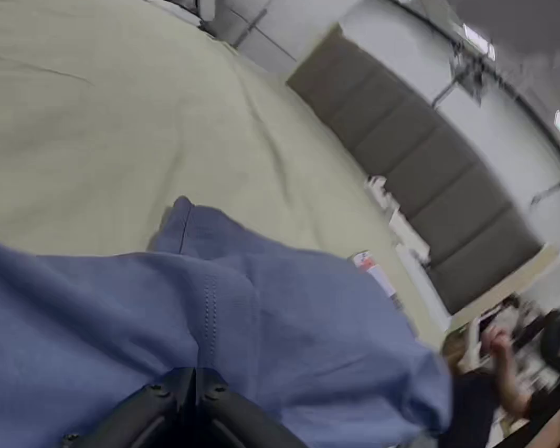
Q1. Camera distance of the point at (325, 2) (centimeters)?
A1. 243.5

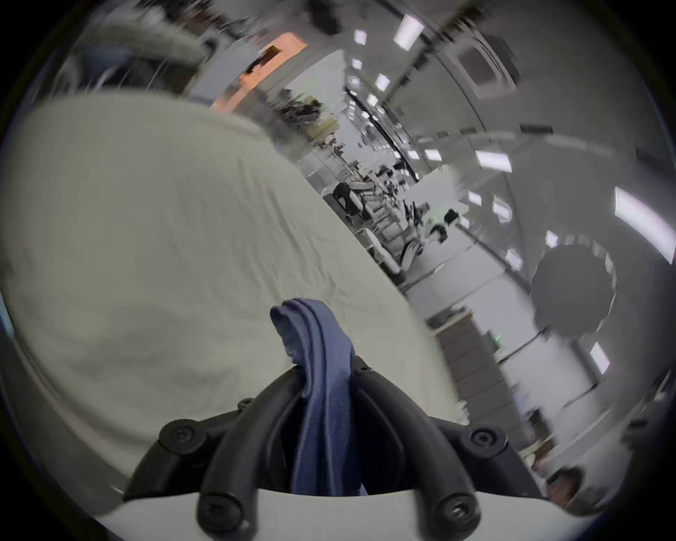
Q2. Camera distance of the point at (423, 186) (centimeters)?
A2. 558.7

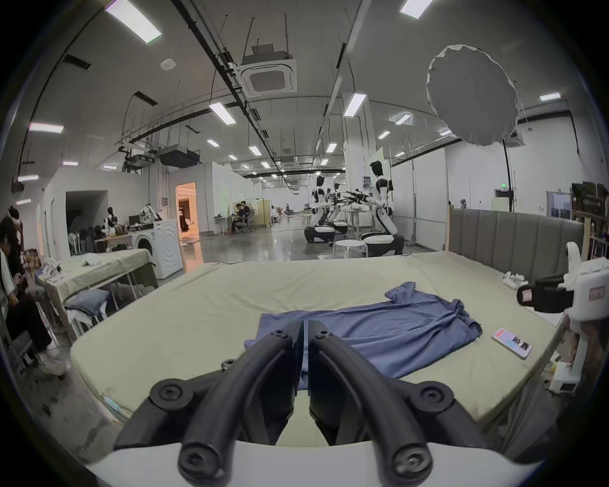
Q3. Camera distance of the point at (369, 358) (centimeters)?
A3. 33.6

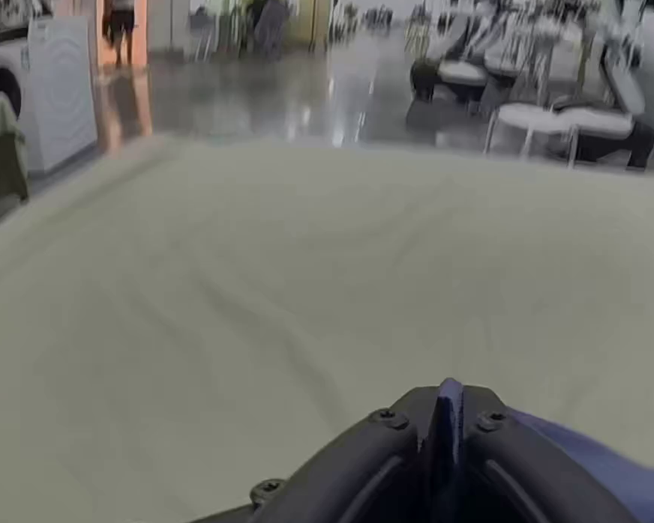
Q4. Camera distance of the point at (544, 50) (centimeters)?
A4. 341.2

